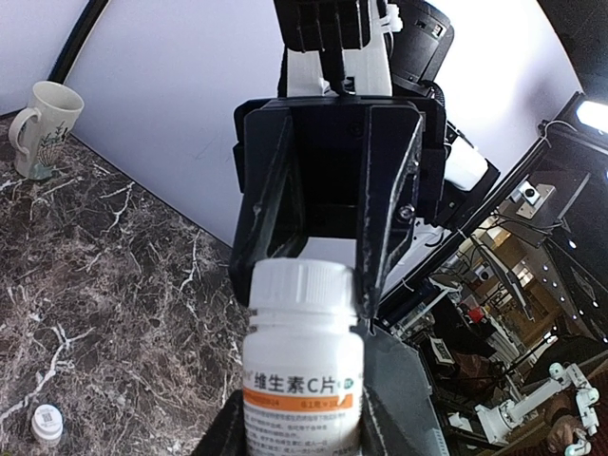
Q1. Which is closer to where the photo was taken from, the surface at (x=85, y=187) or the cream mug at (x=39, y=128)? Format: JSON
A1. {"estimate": "cream mug at (x=39, y=128)"}

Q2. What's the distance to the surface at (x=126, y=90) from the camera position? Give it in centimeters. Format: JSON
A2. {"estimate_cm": 60.1}

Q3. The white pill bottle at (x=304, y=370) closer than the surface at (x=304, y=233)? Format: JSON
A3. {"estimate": true}

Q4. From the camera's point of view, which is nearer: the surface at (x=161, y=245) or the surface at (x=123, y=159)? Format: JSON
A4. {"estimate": "surface at (x=161, y=245)"}

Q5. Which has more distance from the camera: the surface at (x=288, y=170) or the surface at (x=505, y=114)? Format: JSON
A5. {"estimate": "surface at (x=505, y=114)"}

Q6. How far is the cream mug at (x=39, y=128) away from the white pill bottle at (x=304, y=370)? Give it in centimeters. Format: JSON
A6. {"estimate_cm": 50.2}

